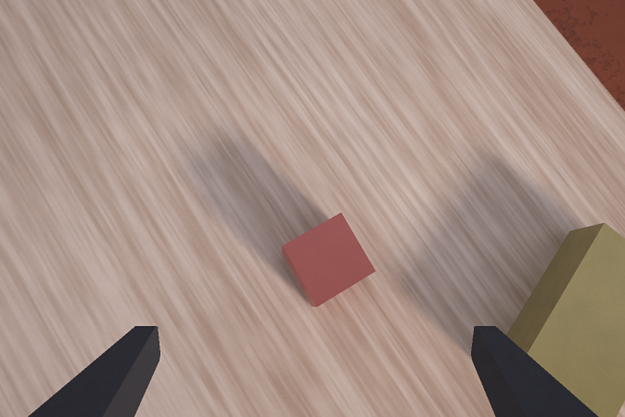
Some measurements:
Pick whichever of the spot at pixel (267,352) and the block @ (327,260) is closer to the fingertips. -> The block @ (327,260).
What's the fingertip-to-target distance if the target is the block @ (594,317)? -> 6 in.
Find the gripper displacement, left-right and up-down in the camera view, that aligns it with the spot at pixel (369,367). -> Right 1 in; down 3 in.
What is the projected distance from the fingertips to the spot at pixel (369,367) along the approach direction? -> 3 in.
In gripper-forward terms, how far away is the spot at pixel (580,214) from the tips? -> 5 in.
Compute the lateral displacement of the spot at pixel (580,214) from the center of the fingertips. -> Right 6 in.
